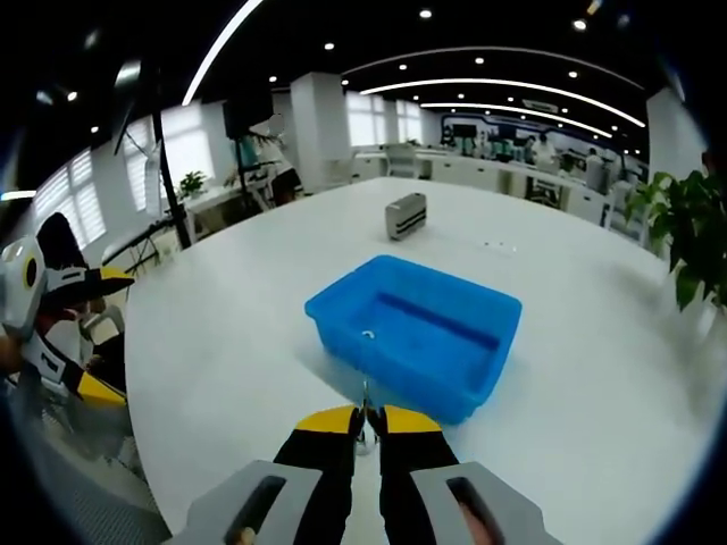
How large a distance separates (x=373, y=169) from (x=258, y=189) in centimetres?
165.6

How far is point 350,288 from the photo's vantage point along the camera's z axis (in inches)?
9.87

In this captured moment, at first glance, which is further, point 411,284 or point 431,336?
point 411,284

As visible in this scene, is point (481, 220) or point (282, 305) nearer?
point (282, 305)

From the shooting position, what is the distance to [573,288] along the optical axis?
277 millimetres

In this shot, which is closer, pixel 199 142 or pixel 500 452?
pixel 500 452

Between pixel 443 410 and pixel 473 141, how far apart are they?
5.740 m

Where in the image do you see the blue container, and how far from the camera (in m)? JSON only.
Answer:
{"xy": [439, 382], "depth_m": 0.139}

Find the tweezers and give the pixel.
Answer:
(366, 393)

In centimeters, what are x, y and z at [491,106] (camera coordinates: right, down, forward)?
(292.3, -432.0, 380.5)

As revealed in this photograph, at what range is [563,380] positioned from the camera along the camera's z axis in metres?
0.165

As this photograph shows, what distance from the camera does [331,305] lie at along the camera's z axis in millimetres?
233

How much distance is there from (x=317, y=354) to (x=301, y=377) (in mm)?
30

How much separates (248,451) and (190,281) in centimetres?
38.2

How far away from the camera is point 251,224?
25.10 inches

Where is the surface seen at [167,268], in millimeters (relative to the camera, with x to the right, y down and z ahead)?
(-512, -57, 463)

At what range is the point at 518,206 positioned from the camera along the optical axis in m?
0.637

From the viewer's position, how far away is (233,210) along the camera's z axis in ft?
7.146

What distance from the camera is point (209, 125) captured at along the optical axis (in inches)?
110.64
